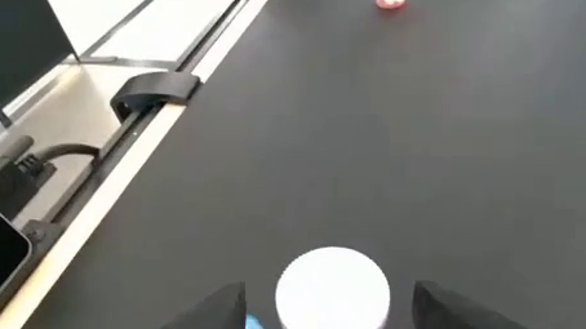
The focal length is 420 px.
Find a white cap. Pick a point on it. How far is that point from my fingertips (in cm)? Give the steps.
Where the fingertips would meet: pixel (328, 296), depth ≈ 10.9 cm
White cap: pixel (333, 287), depth ≈ 9.8 cm
Forward = object depth − fingertip depth = 9.8 − 10.9 = -1.1 cm
Right of the fingertips ≈ 0.0 cm
Down from the fingertips ≈ -0.4 cm
Straight-line distance = √(forward² + right² + down²) = √((-1.1)² + 0.0² + (-0.4)²) = 1.2 cm
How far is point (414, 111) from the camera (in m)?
0.230
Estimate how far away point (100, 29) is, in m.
2.351
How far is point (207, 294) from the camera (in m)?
0.174
